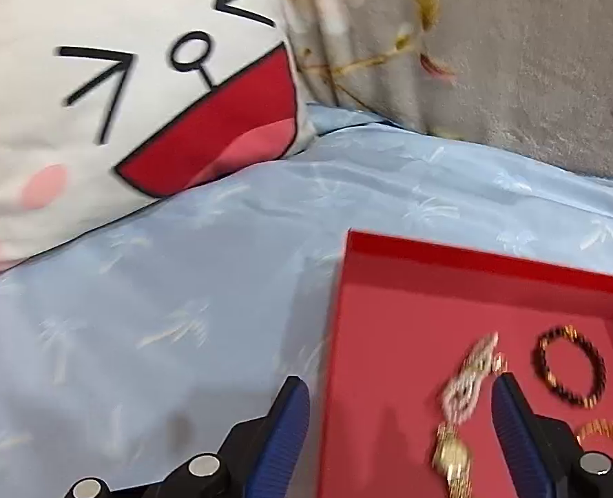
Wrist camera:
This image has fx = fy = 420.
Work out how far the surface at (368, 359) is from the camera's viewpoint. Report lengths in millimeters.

~252 mm

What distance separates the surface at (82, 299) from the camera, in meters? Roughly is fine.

~0.27 m

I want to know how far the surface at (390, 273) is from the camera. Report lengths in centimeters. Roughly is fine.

~29 cm

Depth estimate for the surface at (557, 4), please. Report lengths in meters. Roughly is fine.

~0.28 m

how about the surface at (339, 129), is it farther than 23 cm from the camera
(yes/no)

yes

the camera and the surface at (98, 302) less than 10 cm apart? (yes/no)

no

